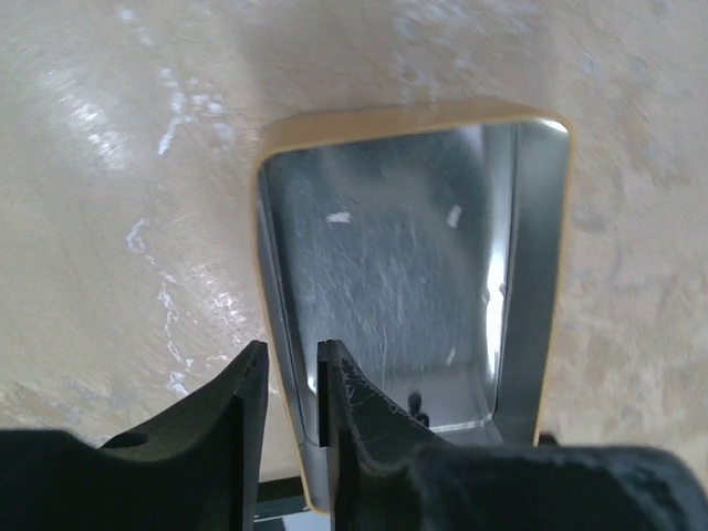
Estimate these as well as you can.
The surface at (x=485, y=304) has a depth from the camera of 10 in.
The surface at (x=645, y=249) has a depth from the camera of 10 in.
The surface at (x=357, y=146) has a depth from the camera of 8 in.
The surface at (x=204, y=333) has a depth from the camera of 10 in.
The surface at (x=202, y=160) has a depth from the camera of 8 in.
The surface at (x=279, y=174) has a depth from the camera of 8 in.
